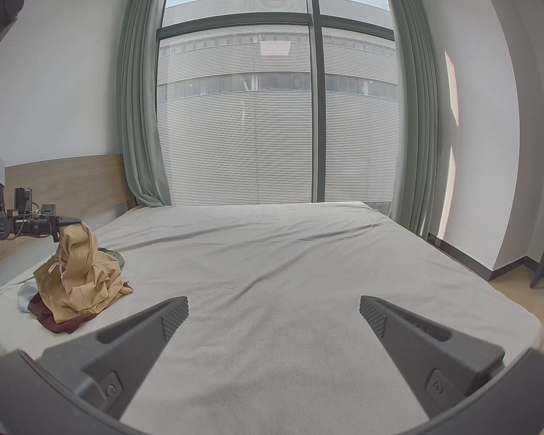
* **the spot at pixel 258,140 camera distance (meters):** 1.47
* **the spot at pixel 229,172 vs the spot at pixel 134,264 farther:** spot at pixel 229,172
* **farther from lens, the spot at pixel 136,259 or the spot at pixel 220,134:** spot at pixel 220,134
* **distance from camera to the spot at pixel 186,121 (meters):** 1.38
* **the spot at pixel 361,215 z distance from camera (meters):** 1.15
